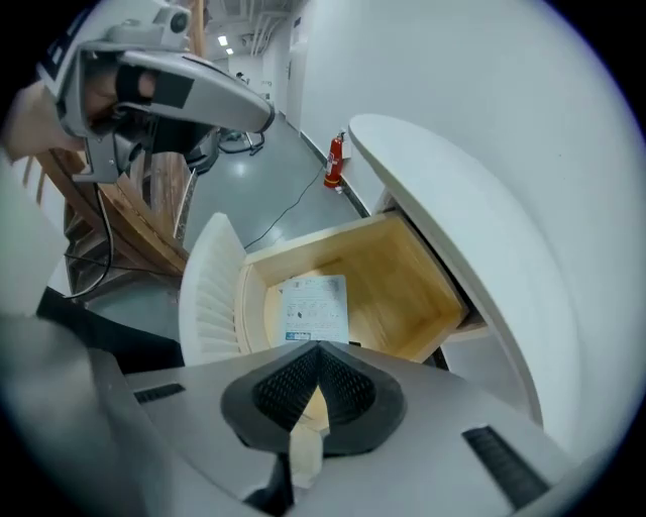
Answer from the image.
* **camera range to the open drawer at x=418, y=287:** 274 mm
* **nearest pick (the flat white packet at x=315, y=309, pixel x=461, y=256):** pixel x=461, y=256
* **depth of pixel x=390, y=287:** 307 mm
* **pixel x=266, y=192 vs pixel x=341, y=325 depth delta:** 970 mm
* **pixel x=305, y=215 depth from viewpoint:** 1162 mm
* **distance from the flat white packet at x=315, y=309 to the open drawer at x=418, y=287:** 210 mm
* **farthest of pixel x=331, y=176 and pixel x=398, y=343:** pixel x=331, y=176
